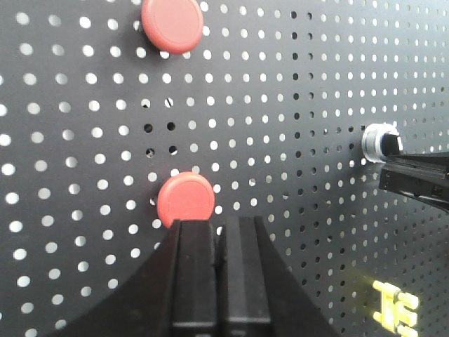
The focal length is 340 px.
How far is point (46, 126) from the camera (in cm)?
19.9
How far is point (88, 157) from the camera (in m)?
0.210
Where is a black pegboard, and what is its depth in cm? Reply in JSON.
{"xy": [264, 110], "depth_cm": 27.2}
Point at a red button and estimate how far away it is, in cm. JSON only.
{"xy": [173, 22], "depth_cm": 20.5}
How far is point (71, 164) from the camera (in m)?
0.206
